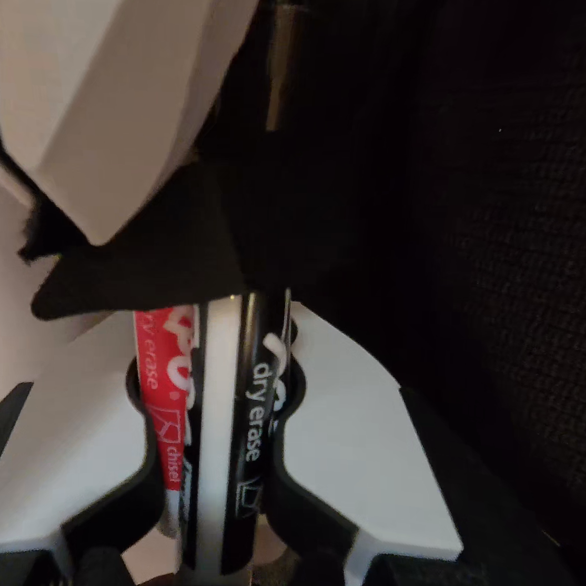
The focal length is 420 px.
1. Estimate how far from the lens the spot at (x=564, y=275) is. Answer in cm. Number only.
17.1
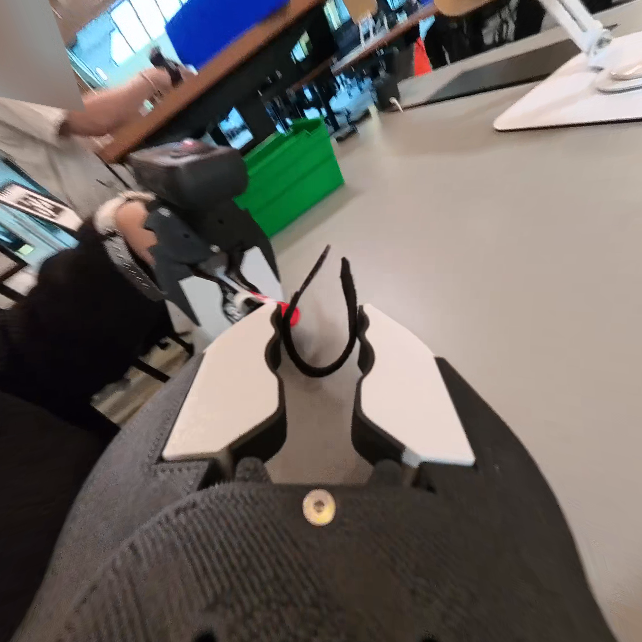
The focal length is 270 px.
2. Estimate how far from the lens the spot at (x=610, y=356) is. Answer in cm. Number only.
13.5
